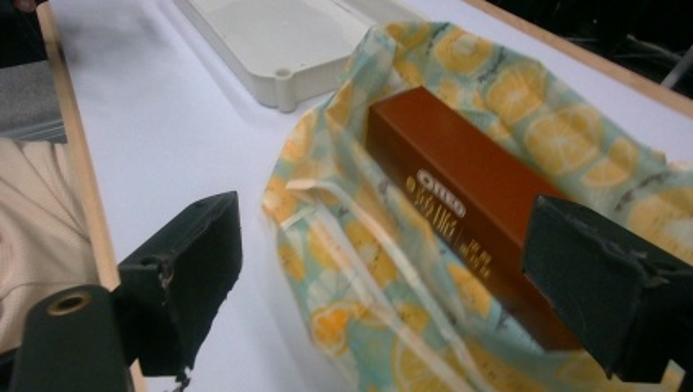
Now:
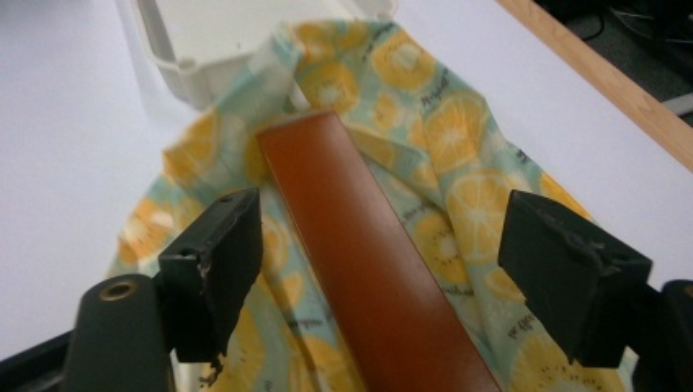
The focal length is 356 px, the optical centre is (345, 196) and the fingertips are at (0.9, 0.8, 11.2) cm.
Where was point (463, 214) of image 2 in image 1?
[545, 144]
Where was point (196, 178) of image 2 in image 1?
[340, 137]
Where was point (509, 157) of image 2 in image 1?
[573, 94]
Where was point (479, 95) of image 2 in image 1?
[534, 59]
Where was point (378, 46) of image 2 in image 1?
[438, 41]
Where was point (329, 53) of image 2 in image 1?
[403, 49]
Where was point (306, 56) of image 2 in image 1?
[396, 46]
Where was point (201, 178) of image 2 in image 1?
[342, 137]
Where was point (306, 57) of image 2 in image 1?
[396, 48]
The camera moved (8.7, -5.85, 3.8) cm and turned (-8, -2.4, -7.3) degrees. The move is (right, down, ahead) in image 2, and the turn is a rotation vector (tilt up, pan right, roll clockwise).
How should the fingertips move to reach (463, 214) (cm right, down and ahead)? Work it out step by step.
In image 1: (545, 144)
Lens distortion: small
Corrected for the turn = (545, 144) rotated by (8, 2.4, 7.3) degrees = (579, 119)
Disparity in x = 579 - 463 = 116 px
Pixels from centre = 579 - 345 = 234 px
Depth = (focal length * move right - pixels from centre * move ahead) / disparity = (356 * 8.7 - 234 * 3.8) / 116 = (3097.2 - 889.2) / 116 = 2208 / 116 = 19.0 cm
Right of the camera = (x - centre x) * depth / focal length = (463 - 345) * 19.0 / 356 = 6.3 cm
Down from the camera = (y - centre y) * depth / focal length = (214 - 196) * 19.0 / 356 = 1.0 cm
Offset = (right, down, depth) - fingertips = (6.3, 1.0, 19.0) - (0.9, 0.8, 11.2) = (5.4, 0.2, 7.8) cm
Between the fingers? no
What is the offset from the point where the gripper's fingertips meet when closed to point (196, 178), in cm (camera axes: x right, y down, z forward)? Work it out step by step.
In image 1: (340, 137)
Lens distortion: small
Corrected for the turn = (340, 137) rotated by (8, 2.4, 7.3) degrees = (366, 85)
Disparity in x = 366 - 196 = 170 px
Pixels from centre = 366 - 345 = 21 px
Depth = (focal length * move right - pixels from centre * move ahead) / disparity = (356 * 8.7 - 21 * 3.8) / 170 = (3097.2 - 79.8) / 170 = 3017.4 / 170 = 17.7 cm
Right of the camera = (x - centre x) * depth / focal length = (196 - 345) * 17.7 / 356 = -7.4 cm
Down from the camera = (y - centre y) * depth / focal length = (178 - 196) * 17.7 / 356 = -0.9 cm
Offset = (right, down, depth) - fingertips = (-7.4, -0.9, 17.7) - (0.9, 0.8, 11.2) = (-8.3, -1.7, 6.5) cm
Between the fingers? no
